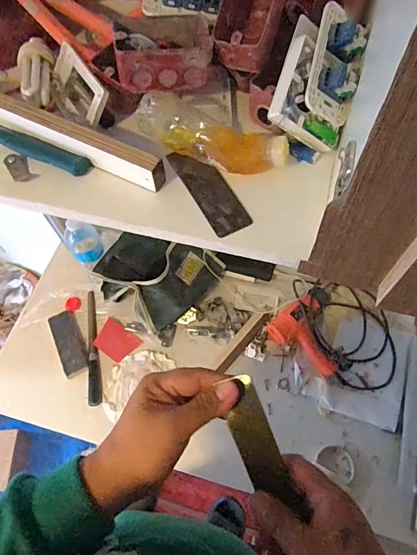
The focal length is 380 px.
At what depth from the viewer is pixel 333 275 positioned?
15.10 inches

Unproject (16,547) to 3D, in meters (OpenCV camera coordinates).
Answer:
(-0.133, 0.187, 0.264)

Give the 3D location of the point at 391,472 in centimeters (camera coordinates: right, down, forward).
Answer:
(39.4, 41.9, 81.8)

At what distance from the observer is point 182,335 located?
3.243 feet

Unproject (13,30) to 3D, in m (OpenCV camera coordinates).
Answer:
(-0.260, -0.331, 0.506)

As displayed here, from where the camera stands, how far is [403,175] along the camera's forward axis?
9.93 inches

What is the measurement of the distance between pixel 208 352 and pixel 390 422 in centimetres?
44.7

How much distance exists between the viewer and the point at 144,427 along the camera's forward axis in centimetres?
29.8

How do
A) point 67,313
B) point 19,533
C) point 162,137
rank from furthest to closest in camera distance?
point 67,313
point 162,137
point 19,533

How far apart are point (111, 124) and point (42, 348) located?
2.274 feet

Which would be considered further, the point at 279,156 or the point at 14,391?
the point at 14,391

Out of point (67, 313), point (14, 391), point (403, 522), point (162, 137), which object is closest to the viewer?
point (162, 137)

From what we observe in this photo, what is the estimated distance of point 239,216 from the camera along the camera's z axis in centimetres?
40.7

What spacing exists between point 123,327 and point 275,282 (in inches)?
16.89

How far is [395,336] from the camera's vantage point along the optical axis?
96.8 cm

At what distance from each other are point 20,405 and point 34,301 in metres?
0.28

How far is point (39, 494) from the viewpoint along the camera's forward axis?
288 millimetres

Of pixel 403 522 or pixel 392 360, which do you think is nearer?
pixel 403 522

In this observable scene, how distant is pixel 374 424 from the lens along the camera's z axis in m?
0.87

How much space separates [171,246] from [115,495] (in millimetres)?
692

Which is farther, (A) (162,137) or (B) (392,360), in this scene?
(B) (392,360)

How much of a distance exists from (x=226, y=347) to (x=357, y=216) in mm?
695

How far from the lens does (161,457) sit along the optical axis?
29.5 cm
